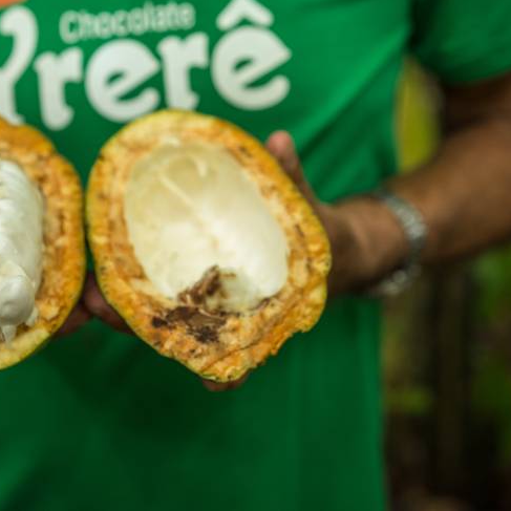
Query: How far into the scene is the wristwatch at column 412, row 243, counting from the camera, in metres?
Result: 0.874 metres
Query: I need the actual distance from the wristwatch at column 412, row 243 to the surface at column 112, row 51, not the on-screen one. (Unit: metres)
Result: 0.230 metres
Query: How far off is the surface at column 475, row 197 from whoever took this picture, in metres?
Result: 0.917 metres
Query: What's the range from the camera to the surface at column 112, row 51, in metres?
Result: 0.856 metres
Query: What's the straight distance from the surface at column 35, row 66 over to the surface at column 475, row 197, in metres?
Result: 0.312 metres
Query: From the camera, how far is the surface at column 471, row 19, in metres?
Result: 0.893 metres
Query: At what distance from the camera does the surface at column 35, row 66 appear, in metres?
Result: 0.867 metres
